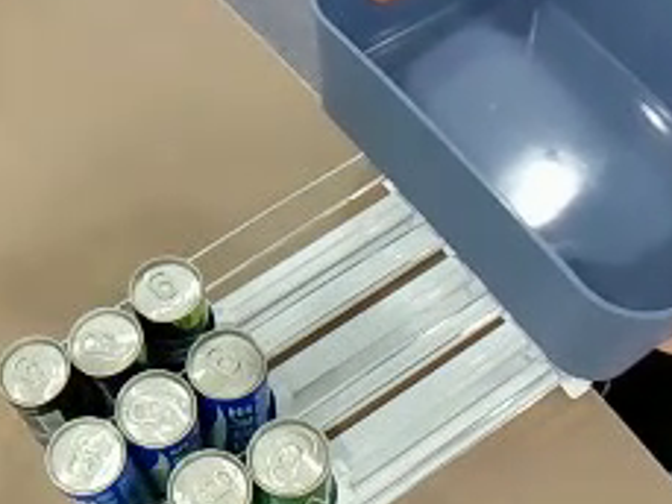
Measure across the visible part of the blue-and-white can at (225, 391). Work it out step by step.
True span: about 4.5 cm
Edges: (199, 399), (267, 381)
Span in pixels = sqrt((267 - 199)^2 + (399 - 381)^2) = 70 px
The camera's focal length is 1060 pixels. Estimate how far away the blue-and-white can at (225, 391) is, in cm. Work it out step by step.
Distance = focal length * true span / span in pixels = 1060 * 4.5 / 70 = 68.1 cm
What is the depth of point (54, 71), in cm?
98.8
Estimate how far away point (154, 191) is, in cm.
91.4
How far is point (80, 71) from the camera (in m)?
0.98
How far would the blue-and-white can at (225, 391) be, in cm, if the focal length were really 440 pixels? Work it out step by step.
Distance = focal length * true span / span in pixels = 440 * 4.5 / 70 = 28.3 cm
